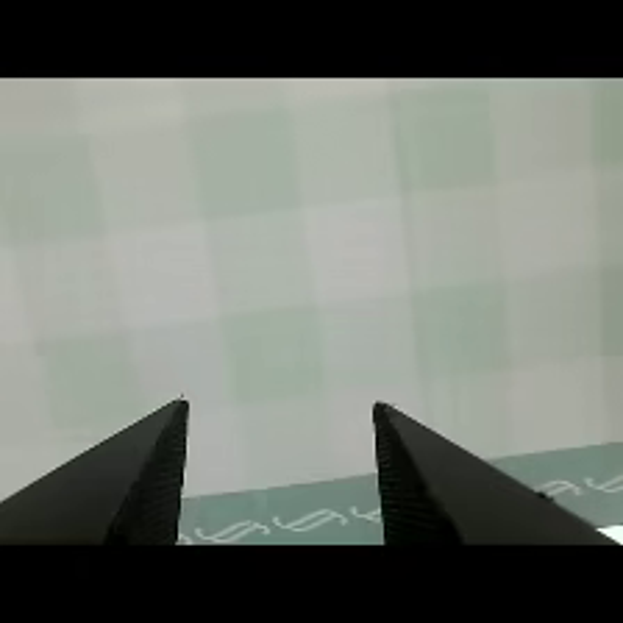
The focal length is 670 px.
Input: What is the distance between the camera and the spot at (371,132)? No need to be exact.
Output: Roughly 0.26m from the viewpoint.
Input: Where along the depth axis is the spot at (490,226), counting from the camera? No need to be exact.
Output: It's roughly 0.27m from the lens.
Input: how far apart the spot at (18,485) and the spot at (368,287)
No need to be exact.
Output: Just about 0.18m.
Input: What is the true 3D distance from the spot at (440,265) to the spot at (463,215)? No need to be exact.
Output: Close to 0.02m.
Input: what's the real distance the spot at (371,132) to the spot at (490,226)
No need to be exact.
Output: 0.06m
